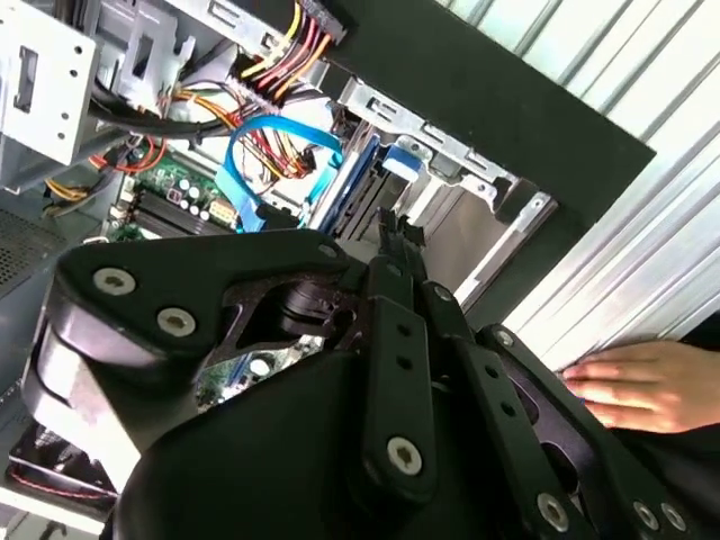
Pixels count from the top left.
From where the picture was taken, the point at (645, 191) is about 358 mm away.
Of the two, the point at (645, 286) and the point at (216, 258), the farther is the point at (645, 286).
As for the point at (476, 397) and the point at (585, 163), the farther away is the point at (585, 163).
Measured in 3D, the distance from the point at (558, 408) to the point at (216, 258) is 84 mm.
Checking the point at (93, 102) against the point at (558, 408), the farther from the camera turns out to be the point at (93, 102).
